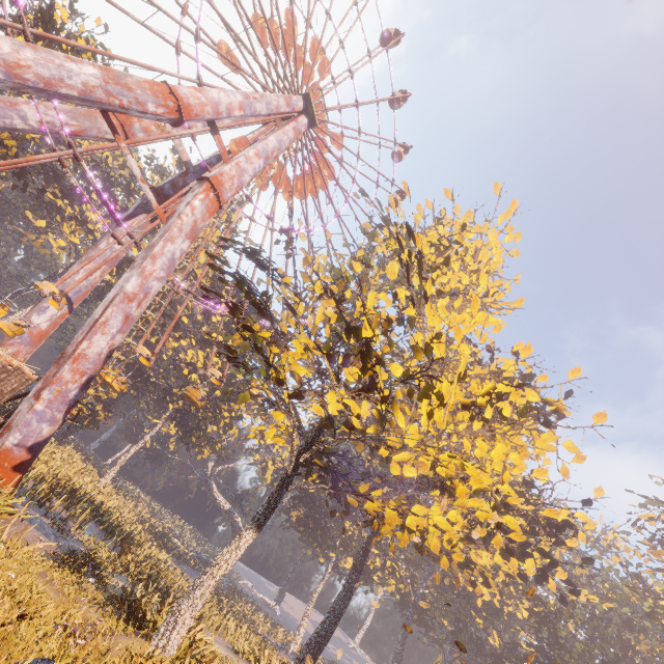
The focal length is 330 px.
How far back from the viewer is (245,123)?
21969mm

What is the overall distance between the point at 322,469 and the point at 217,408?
3203cm

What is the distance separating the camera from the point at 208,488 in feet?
170

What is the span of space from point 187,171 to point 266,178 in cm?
610

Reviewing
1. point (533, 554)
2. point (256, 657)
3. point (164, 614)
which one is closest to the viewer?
point (164, 614)

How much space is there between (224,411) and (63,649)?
37113mm

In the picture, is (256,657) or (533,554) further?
(533,554)

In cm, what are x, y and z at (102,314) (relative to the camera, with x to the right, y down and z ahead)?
(-993, -74, 1434)

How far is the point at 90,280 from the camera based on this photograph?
1958 cm

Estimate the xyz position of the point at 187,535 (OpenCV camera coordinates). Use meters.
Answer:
(-29.81, 41.99, 68.38)

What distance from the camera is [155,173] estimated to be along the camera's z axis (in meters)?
47.6

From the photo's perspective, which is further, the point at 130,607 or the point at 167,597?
the point at 167,597

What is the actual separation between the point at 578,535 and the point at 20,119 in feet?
129

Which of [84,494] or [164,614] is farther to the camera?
[84,494]

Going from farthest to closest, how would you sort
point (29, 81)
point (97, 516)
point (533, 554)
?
point (97, 516), point (533, 554), point (29, 81)

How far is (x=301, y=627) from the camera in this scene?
40.0m

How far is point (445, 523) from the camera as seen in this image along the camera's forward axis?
35.7 feet

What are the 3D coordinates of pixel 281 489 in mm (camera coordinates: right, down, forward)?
(-1679, 5245, 11078)

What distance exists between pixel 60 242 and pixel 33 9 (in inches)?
1099

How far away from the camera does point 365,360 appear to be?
833cm

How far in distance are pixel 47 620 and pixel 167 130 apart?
2398cm

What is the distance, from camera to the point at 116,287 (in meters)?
15.3

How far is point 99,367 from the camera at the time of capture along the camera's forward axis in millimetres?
14250
